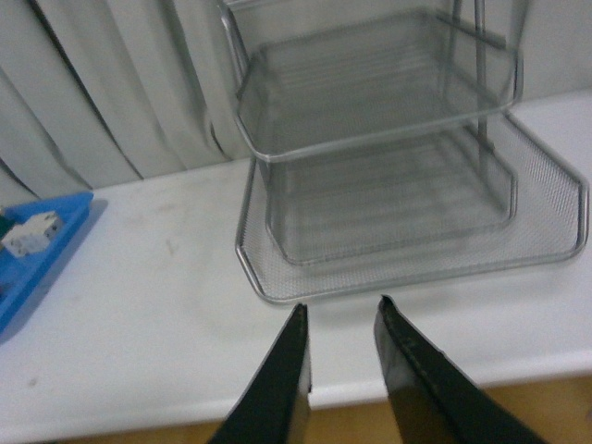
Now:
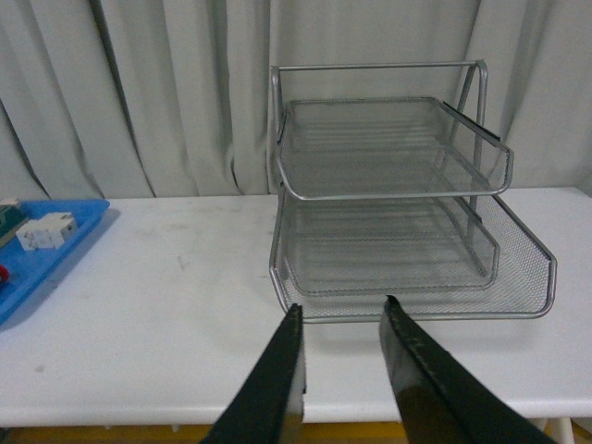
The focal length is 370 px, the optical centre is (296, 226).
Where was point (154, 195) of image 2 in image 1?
[141, 177]
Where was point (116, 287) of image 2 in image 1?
[105, 283]
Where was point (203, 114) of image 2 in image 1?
[165, 79]
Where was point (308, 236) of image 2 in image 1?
[303, 195]
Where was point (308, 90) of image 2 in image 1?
[276, 28]
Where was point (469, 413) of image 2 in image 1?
on the gripper
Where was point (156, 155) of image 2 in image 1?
[130, 135]
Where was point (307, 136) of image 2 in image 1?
[286, 83]
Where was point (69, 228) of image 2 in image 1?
[54, 227]
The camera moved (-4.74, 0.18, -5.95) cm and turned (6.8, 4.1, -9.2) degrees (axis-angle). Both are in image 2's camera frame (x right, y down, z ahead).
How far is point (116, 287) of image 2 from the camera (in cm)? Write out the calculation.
Match in image 1: (105, 283)
Lens distortion: small
Corrected for the turn = (105, 283) rotated by (-6.8, -4.1, 9.2) degrees = (55, 296)
Parallax in x = 55 - 116 = -61 px
Pixels from centre = 55 - 296 = -241 px
Depth = (focal length * move right - pixels from centre * move ahead) / parallax = (370 * (-4.74) - (-241) * (-5.95)) / (-61) = (-1753.8 - 1433.95) / (-61) = -3187.75 / (-61) = 52.3 cm
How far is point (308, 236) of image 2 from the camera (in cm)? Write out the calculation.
Match in image 1: (303, 195)
Lens distortion: small
Corrected for the turn = (303, 195) rotated by (-6.8, -4.1, 9.2) degrees = (278, 238)
Parallax in x = 278 - 308 = -30 px
Pixels from centre = 278 - 296 = -18 px
Depth = (focal length * move right - pixels from centre * move ahead) / parallax = (370 * (-4.74) - (-18) * (-5.95)) / (-30) = (-1753.8 - 107.1) / (-30) = -1860.9 / (-30) = 62.0 cm
